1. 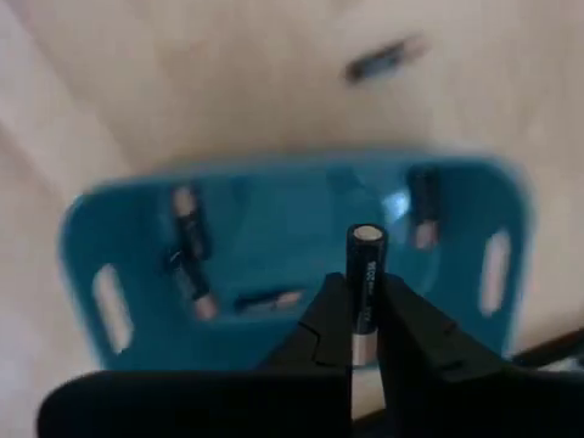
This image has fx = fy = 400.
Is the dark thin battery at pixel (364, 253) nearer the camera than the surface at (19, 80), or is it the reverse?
The dark thin battery at pixel (364, 253)
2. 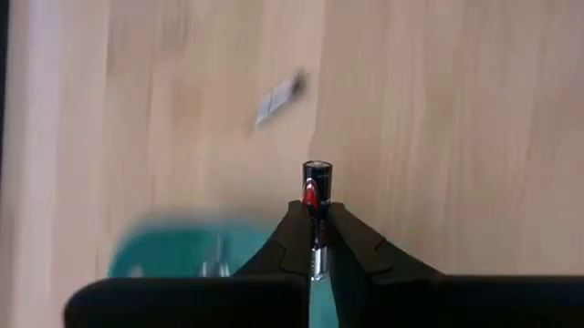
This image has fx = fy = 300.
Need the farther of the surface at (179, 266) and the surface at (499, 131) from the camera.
The surface at (179, 266)
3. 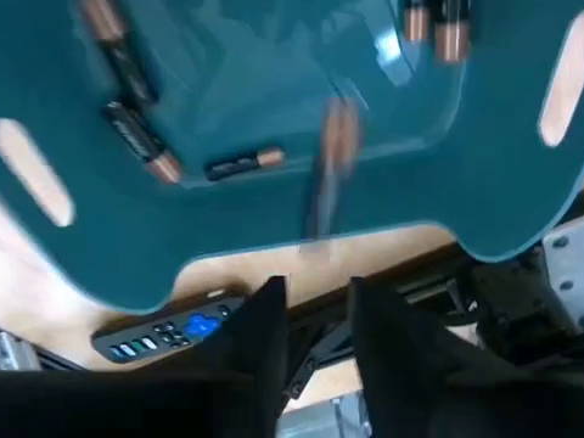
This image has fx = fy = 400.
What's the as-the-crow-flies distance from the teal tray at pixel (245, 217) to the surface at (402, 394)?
Roughly 16.3 centimeters
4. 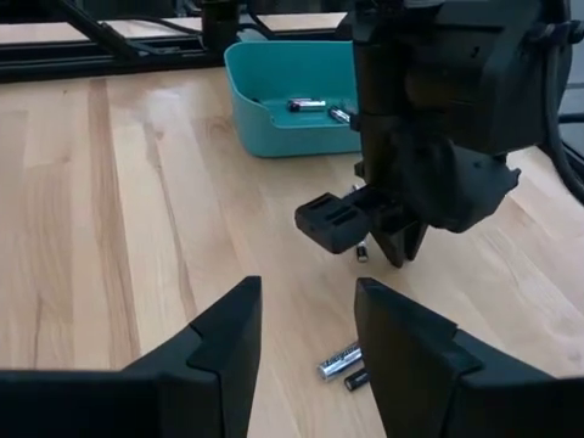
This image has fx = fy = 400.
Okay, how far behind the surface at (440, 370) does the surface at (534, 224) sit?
Roughly 37.6 centimeters
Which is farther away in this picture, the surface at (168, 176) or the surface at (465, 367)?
The surface at (168, 176)
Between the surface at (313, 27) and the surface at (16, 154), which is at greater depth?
The surface at (313, 27)
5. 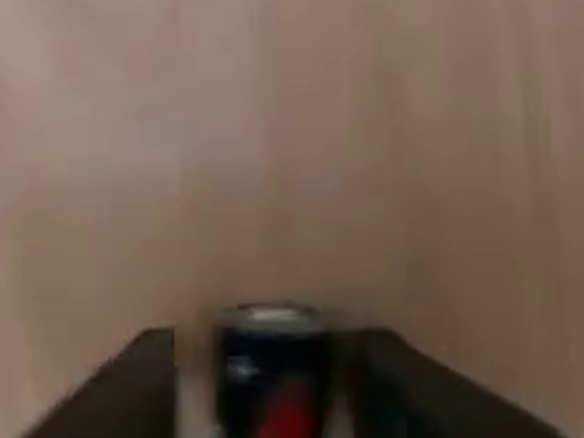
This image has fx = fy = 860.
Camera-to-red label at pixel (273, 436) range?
Roughly 9.6 centimeters
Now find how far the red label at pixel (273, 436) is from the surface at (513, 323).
Roughly 3.0 centimeters
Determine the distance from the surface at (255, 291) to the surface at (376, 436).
Roughly 2.1 centimeters
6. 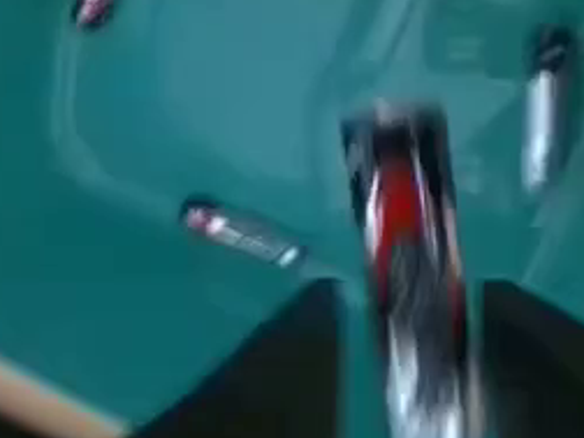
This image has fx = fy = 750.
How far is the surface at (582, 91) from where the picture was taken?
Roughly 20.2 centimeters
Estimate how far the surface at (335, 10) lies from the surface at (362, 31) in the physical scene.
Roughly 1.0 centimeters
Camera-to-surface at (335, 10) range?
Roughly 22.0 centimeters
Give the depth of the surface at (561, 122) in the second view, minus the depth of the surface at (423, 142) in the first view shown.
-5.0 centimeters
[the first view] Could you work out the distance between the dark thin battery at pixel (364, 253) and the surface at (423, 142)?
Roughly 16.3 centimeters
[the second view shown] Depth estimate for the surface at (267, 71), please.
Roughly 21.9 centimeters
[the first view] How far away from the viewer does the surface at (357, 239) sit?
Roughly 9.0 centimeters
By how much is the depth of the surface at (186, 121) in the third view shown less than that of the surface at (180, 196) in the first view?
3.7 centimeters
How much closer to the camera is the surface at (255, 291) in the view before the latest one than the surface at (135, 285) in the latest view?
14.9 centimeters
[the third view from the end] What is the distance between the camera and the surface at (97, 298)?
Roughly 31.0 centimeters
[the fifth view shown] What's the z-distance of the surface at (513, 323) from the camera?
Roughly 9.9 centimeters
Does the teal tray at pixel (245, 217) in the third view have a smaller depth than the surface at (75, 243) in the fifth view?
No
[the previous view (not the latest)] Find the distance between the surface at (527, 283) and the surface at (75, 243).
Roughly 5.2 centimeters
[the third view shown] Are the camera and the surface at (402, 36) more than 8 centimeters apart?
Yes
